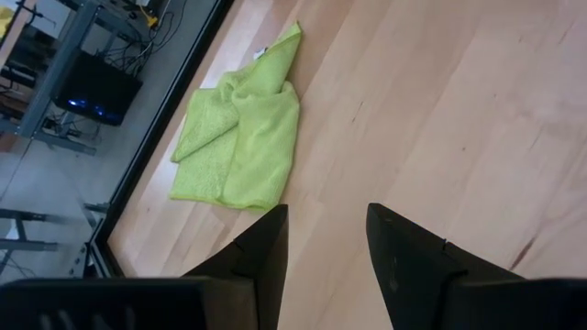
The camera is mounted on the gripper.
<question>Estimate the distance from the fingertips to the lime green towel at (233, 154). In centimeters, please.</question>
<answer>The gap from the gripper tips to the lime green towel at (233, 154) is around 27.6 centimetres.</answer>
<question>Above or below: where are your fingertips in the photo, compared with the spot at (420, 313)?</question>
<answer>In the photo, the fingertips are above the spot at (420, 313).</answer>
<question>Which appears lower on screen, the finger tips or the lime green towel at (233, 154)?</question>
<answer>The finger tips are lower in the frame.</answer>
